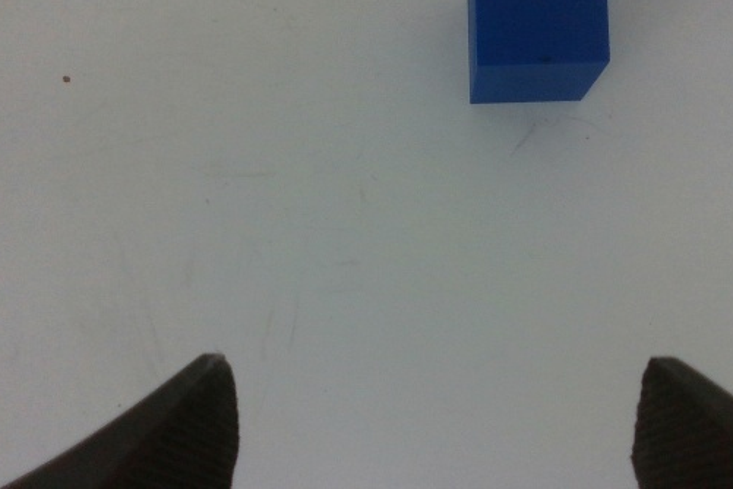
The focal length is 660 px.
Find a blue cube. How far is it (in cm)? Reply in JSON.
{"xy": [540, 28], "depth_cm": 24.9}
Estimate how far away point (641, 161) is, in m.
0.293
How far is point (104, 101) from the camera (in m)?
0.310
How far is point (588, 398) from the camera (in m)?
0.281
